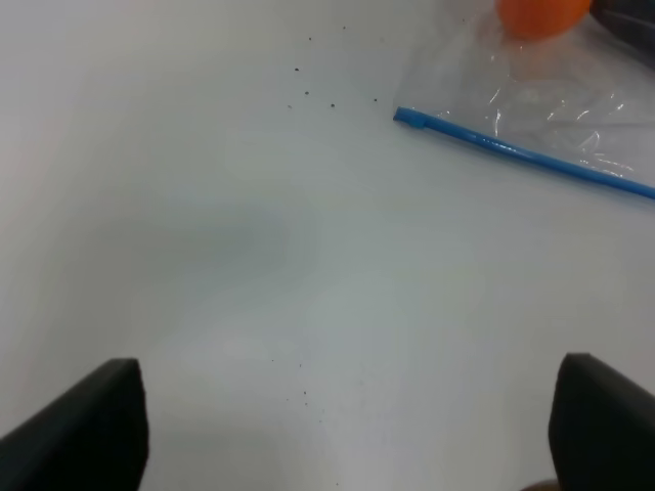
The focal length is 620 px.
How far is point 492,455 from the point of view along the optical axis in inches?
13.78

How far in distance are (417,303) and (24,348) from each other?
24.8 cm

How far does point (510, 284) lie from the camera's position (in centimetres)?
41.0

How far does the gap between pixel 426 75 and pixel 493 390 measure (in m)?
0.272

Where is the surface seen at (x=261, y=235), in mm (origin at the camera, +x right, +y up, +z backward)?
(-46, 4, -437)

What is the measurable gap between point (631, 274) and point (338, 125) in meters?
0.236

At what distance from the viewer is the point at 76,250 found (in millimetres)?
433

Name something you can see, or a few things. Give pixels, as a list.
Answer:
- orange [542, 15]

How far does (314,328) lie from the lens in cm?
39.4

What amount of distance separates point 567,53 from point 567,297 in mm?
238

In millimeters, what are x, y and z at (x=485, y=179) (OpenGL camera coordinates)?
(118, 47, -464)

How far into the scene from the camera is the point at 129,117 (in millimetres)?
496

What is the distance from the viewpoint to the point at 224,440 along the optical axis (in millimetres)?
357

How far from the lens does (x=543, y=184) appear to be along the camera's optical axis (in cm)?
46.1

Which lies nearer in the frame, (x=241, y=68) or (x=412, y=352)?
(x=412, y=352)

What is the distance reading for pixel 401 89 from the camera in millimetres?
512

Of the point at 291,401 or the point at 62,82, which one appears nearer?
the point at 291,401
